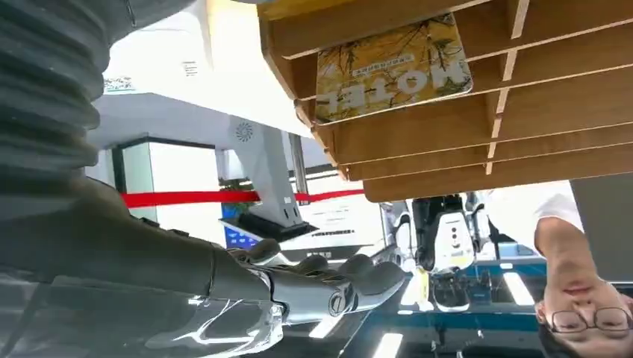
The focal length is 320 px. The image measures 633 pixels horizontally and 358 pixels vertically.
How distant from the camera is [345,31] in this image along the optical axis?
0.13 meters

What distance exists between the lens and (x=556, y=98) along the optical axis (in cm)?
18.2

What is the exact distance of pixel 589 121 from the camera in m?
0.17

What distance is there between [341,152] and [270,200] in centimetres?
130.9

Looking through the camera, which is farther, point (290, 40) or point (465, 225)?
point (465, 225)

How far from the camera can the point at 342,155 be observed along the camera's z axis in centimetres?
21.7

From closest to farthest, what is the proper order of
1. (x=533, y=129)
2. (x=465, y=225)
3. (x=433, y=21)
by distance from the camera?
(x=433, y=21) → (x=533, y=129) → (x=465, y=225)

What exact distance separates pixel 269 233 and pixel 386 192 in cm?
119.1

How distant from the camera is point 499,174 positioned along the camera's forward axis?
9.10 inches

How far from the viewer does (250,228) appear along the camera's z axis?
1426 millimetres

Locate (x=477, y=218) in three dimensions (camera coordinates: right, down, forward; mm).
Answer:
(1088, 251, 2184)

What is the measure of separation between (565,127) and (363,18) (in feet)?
0.44

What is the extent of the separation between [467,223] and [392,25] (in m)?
2.16

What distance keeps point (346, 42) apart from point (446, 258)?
2.10 meters

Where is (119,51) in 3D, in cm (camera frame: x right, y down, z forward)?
(-11.6, -7.6, 18.8)

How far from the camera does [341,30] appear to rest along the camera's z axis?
0.13m

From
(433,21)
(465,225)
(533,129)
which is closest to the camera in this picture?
(433,21)

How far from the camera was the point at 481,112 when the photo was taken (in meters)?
0.20

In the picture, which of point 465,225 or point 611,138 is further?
point 465,225

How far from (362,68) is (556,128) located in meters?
0.13

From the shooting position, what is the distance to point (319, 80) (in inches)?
5.02

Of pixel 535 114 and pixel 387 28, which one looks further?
pixel 535 114

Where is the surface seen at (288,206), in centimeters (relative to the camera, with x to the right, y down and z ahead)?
(-13.7, 12.0, 156.2)
